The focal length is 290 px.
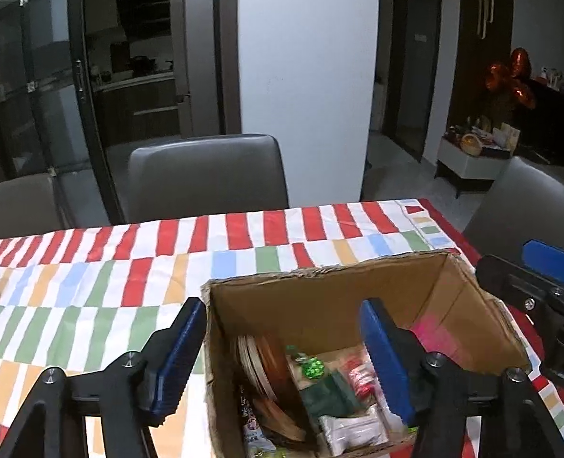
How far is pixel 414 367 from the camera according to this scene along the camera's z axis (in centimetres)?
7.8

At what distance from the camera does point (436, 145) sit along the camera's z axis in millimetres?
2336

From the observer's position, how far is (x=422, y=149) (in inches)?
102.24

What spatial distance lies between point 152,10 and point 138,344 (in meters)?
3.47

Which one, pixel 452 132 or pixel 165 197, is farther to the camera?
pixel 452 132

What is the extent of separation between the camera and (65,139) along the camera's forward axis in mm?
1200

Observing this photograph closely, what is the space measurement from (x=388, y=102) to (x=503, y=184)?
2922mm

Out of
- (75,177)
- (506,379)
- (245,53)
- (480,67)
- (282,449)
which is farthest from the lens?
(480,67)

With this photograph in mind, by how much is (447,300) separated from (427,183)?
2.36m

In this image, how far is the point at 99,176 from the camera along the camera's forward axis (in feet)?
4.34

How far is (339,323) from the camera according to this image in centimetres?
28.8

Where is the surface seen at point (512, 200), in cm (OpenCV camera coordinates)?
(63.0, -7.7, 62.0)

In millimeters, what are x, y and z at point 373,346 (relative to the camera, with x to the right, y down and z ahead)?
(35, 45, 103)

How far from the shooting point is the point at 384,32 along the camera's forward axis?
273.0 cm

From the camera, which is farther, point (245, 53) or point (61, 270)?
point (245, 53)

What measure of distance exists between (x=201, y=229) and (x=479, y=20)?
2.56 m

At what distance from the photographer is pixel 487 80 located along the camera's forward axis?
1.80m
